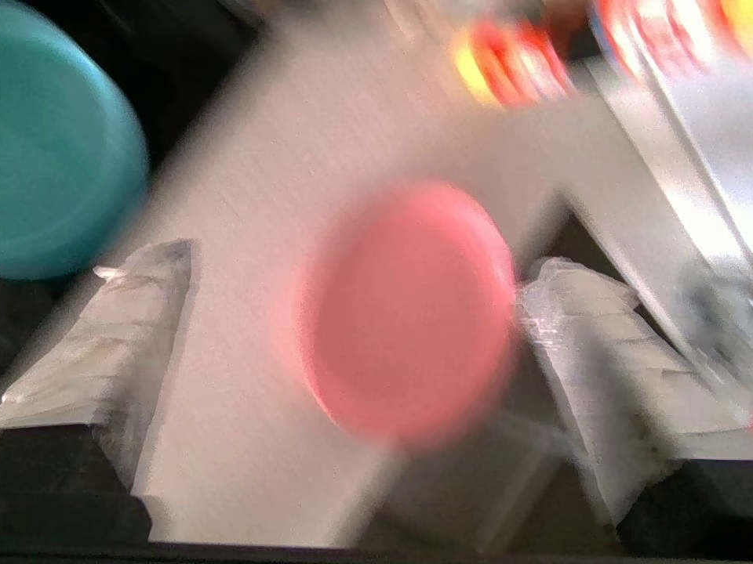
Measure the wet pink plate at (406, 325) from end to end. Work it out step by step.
Actual span ~ 21.4 cm
Edge pixels: (391, 442), (425, 182)
Span in pixels = sqrt((425 - 391)**2 + (442 - 182)**2) = 262 px
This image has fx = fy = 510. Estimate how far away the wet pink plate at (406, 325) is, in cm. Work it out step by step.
Depth = focal length * actual span / span in pixels = 510 * 21.4 / 262 = 41.7 cm
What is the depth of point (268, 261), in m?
0.36
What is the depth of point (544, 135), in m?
0.46
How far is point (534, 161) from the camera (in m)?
0.45
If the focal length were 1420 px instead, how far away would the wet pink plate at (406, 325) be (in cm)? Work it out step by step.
Depth = focal length * actual span / span in pixels = 1420 * 21.4 / 262 = 116.0 cm
